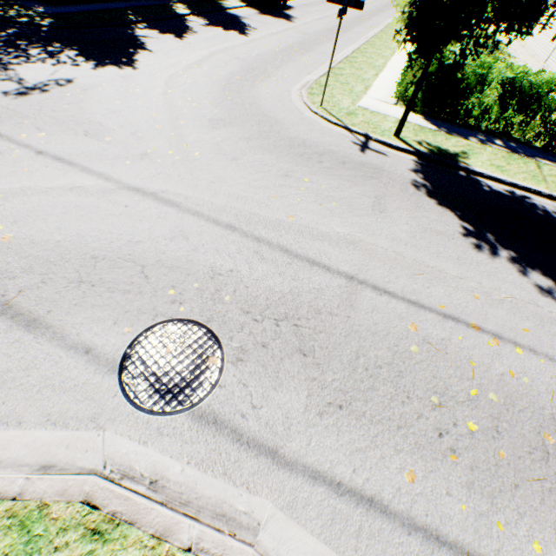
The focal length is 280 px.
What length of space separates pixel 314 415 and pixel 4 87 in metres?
10.3

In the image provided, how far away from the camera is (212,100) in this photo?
8.16m

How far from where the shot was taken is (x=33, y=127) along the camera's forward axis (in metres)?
5.96

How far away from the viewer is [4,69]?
755 cm

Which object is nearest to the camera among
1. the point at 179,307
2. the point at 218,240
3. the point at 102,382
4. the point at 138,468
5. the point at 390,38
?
the point at 138,468

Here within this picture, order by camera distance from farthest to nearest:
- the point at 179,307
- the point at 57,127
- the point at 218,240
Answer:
the point at 57,127 → the point at 218,240 → the point at 179,307

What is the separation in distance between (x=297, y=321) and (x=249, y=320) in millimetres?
652

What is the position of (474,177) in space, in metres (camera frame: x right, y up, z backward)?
(5.23, 2.67, -7.39)

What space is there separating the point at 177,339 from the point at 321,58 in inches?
598

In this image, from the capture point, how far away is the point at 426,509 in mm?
2656

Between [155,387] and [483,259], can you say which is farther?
[483,259]

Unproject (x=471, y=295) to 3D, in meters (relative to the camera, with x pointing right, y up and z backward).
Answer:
(3.16, -0.29, -4.55)

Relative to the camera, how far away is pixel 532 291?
4828 millimetres

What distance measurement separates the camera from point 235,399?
3072 mm

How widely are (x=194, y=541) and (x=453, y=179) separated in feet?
28.0

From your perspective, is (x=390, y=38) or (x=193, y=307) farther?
(x=390, y=38)

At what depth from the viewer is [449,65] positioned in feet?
28.1

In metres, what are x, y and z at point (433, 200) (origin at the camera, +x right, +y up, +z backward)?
(3.56, 1.78, -6.35)

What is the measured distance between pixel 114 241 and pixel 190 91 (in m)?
6.52

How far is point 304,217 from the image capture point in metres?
5.26

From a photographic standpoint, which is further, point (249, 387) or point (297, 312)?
point (297, 312)

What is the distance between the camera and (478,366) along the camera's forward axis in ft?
12.2

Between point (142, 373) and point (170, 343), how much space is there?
0.44m
